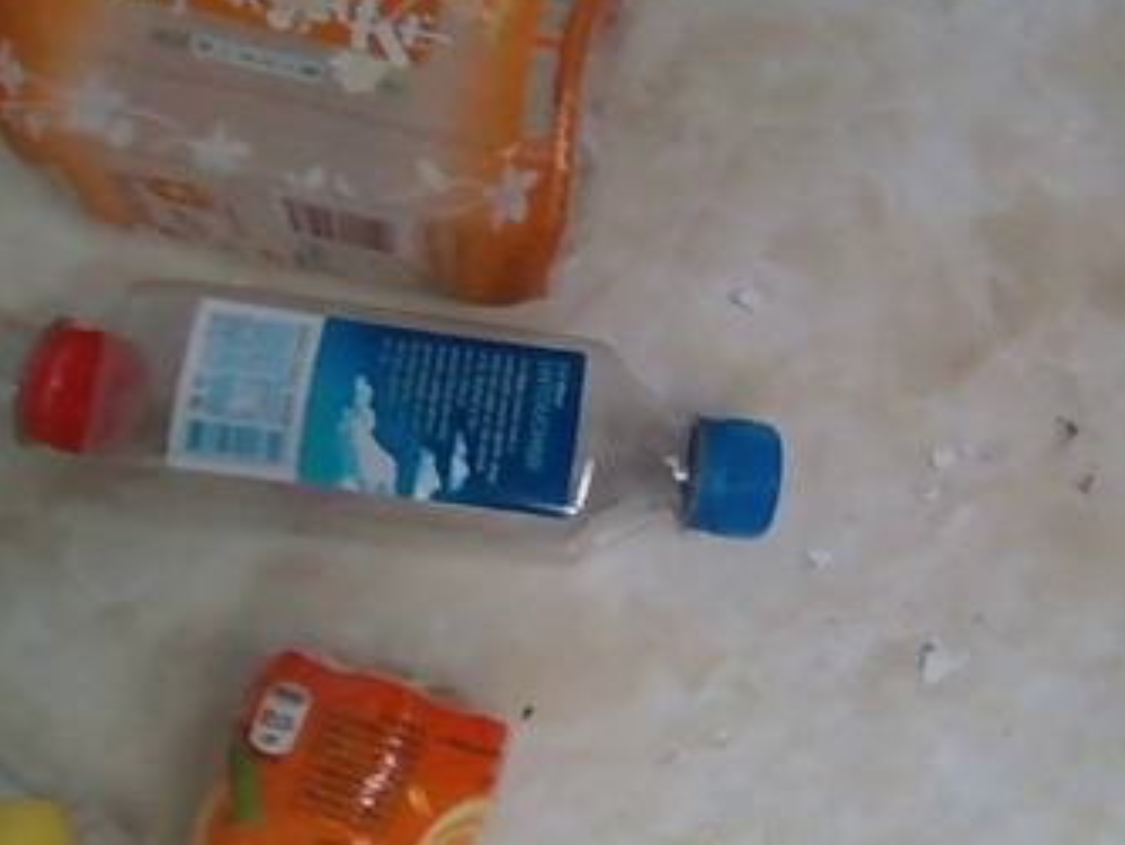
Query: If the camera pans right, will the blue-labelled bottle at (383, 414) drift toward the middle of the frame?
A) yes B) no
Result: B)
Query: A puck slides from the orange-labelled bottle at (298, 49) horizontally toward the right border of the image. Will it go over the image's central vertical line?
A) yes B) no
Result: A)
Query: Starting a slow upward pan at the bottom of the picture, which would a viewer see before the other: the blue-labelled bottle at (383, 414) or the orange-labelled bottle at (298, 49)?
A) the blue-labelled bottle B) the orange-labelled bottle
Result: A)
Query: If the robot must leave behind whichever item appears nearer the top of the photo, which of the blue-labelled bottle at (383, 414) or the orange-labelled bottle at (298, 49) does it take?
A) the orange-labelled bottle B) the blue-labelled bottle
Result: B)
Query: If a flashlight at the loose blue cap at (731, 474) were aimed straight at the orange-labelled bottle at (298, 49), which way across the photo would its beam point, left or right?
A) right B) left
Result: B)
Query: Is the blue-labelled bottle at (383, 414) the wrong answer to 'which is more to the left in this image, the blue-labelled bottle at (383, 414) or the loose blue cap at (731, 474)?'
A) no B) yes
Result: A)
